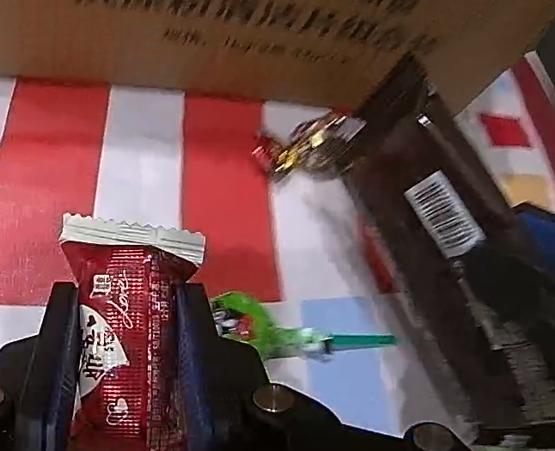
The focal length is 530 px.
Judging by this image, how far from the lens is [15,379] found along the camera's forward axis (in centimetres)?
8.3

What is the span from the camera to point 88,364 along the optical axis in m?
0.104

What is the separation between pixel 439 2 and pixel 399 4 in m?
0.015

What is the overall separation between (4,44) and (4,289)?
3.34 inches

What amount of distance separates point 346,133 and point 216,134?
67 millimetres

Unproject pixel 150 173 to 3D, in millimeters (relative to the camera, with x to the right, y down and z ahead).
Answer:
(-45, -19, 185)

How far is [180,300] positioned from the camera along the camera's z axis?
0.113 meters

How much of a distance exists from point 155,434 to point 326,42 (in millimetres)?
141

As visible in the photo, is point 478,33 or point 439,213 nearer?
point 439,213

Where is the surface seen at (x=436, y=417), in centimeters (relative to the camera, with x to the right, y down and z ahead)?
(6.5, 7.4, 19.2)

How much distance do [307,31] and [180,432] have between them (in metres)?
0.134

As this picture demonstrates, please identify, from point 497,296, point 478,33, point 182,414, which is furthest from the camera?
point 478,33

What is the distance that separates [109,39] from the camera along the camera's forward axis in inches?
6.45

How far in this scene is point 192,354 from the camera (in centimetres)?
9.7

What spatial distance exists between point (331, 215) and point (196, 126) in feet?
0.207

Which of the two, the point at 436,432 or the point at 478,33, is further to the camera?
the point at 478,33

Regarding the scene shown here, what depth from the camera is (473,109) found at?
27.0 cm

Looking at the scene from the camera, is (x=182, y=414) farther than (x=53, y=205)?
No

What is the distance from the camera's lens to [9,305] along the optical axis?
14.9cm

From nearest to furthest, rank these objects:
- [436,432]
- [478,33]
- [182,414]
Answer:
1. [436,432]
2. [182,414]
3. [478,33]

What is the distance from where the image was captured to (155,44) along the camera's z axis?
0.171 m

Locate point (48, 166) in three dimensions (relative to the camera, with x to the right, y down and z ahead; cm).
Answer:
(-7.9, -2.0, 17.1)

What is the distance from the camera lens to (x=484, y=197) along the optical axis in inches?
5.23
